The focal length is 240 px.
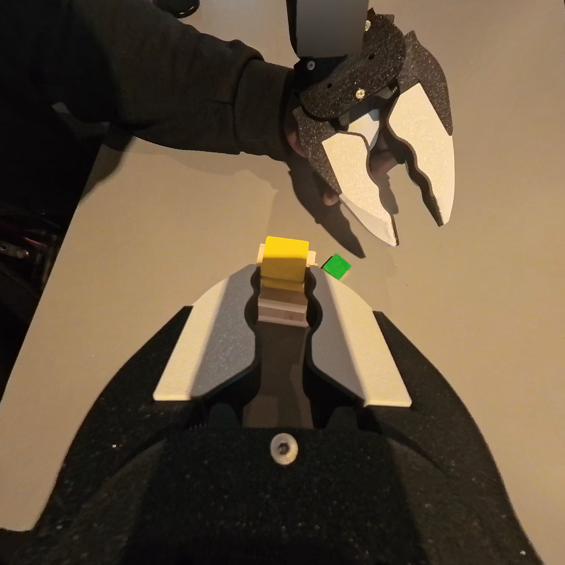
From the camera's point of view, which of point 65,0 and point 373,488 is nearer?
point 373,488

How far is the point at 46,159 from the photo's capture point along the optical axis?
0.839 ft

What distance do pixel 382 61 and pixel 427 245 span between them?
0.170 m

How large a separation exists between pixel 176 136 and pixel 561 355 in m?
0.463

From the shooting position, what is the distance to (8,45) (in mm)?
222

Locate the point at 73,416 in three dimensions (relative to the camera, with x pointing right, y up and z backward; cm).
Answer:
(-19.6, -12.6, -22.1)

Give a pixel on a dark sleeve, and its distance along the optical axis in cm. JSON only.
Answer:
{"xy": [183, 91], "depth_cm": 25.1}

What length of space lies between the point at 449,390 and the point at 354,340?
2.7 cm

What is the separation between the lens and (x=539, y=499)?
19.8 centimetres

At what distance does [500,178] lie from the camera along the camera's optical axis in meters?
0.271

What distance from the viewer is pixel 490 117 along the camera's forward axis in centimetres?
29.1

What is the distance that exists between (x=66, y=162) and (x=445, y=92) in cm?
37.6

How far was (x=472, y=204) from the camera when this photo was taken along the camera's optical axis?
0.264 m

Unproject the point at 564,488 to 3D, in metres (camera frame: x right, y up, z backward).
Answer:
(0.238, -0.173, -0.199)

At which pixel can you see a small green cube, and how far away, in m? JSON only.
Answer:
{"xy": [336, 266], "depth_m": 0.231}

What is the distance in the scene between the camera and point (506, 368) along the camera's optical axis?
223 mm

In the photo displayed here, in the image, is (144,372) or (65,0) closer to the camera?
(144,372)

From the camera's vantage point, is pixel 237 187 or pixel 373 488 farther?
pixel 237 187

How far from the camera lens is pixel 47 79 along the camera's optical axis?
0.816 feet
